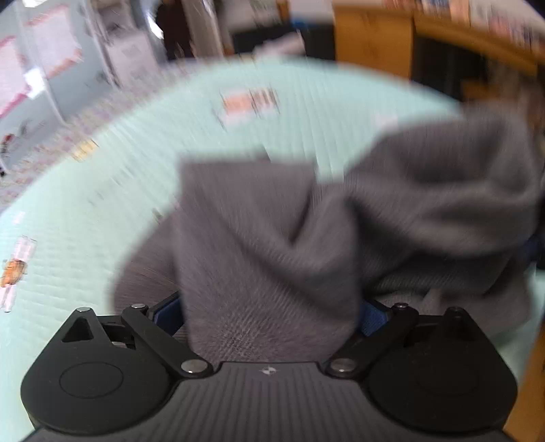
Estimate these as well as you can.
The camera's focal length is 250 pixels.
Query: Need the closer of the point at (214,53) and the point at (306,74) to the camera.
Result: the point at (306,74)
Query: Camera distance of the point at (168,37)?
Result: ~6.9 ft
Query: Of the point at (297,42) and the point at (304,72), which lies nearer to the camera?
Result: the point at (304,72)
Query: Is the point at (132,117) less than 0.76 ft from the camera? (Y/N)
Result: N
